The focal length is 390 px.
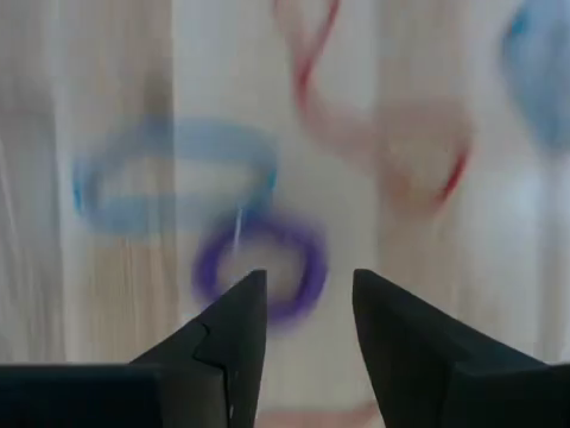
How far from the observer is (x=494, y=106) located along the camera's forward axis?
195 millimetres

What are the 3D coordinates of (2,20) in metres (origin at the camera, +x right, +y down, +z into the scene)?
(-0.108, -0.074, 0.145)

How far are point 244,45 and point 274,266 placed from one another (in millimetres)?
97

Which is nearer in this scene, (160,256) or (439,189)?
(160,256)

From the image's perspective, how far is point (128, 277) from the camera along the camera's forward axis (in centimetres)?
15.9

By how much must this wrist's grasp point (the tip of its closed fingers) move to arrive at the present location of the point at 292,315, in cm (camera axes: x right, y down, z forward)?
(-0.5, 2.6, 6.6)

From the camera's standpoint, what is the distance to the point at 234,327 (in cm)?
7.0

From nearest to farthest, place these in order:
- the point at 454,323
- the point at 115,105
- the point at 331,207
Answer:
the point at 454,323 < the point at 115,105 < the point at 331,207

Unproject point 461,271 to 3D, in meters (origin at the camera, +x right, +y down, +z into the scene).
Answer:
(0.089, 0.029, 0.195)

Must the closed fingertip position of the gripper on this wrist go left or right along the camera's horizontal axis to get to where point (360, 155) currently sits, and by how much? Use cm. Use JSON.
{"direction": "right", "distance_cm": 2.7}

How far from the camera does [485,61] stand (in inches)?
7.61

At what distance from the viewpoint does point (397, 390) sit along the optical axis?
0.253ft

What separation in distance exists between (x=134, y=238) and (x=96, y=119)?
0.05 meters

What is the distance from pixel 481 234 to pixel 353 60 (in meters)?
0.11

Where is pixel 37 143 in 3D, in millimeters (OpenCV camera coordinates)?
(-98, -28, 149)

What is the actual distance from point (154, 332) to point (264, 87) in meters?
0.12

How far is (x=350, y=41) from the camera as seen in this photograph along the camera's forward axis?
17.7 centimetres

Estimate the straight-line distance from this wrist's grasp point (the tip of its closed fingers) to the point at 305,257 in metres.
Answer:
0.07

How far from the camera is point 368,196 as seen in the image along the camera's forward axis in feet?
0.60

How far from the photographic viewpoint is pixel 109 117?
6.09 inches

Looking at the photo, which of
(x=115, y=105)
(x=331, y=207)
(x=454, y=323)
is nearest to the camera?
(x=454, y=323)

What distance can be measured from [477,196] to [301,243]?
0.312 feet

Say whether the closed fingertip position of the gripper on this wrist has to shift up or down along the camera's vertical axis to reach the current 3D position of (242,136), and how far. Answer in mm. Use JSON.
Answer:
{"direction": "up", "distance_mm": 54}

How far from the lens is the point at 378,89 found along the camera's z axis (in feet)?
0.59

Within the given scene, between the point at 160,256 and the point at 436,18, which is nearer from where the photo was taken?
the point at 160,256

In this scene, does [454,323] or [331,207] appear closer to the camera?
[454,323]
